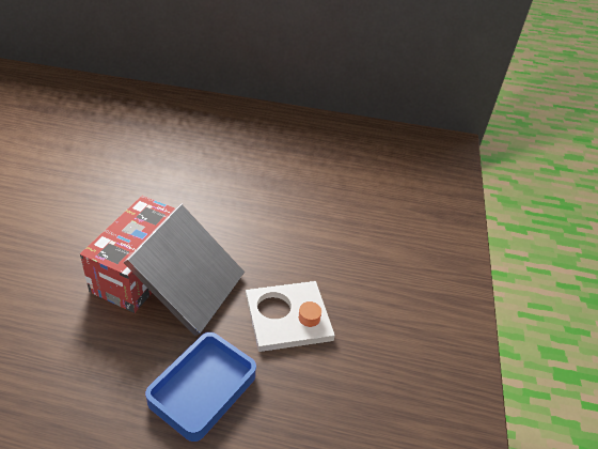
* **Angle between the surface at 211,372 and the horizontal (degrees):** 0
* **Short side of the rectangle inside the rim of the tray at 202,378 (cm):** 7.0
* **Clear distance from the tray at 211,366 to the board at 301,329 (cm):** 2.4
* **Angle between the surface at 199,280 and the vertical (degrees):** 50
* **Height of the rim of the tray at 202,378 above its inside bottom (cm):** 1.5
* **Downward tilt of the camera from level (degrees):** 43
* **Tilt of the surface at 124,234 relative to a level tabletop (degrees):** 0
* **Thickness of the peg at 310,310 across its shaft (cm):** 2.9
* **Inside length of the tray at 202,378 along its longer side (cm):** 10.2
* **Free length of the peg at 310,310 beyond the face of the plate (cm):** 1.5
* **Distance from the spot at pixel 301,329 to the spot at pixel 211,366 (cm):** 12.1
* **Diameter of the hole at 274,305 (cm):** 4.6
